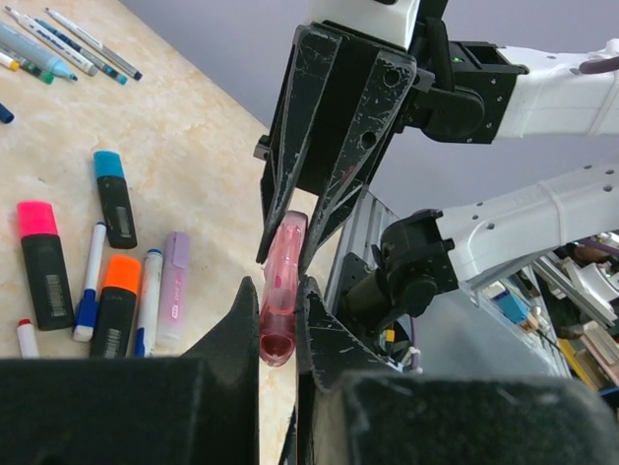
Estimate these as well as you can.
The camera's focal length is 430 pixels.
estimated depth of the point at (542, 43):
61 centimeters
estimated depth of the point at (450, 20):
62 centimeters
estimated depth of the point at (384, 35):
23 centimeters
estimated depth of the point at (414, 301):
45 centimeters
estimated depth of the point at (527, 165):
71 centimeters
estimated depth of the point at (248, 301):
12 centimeters
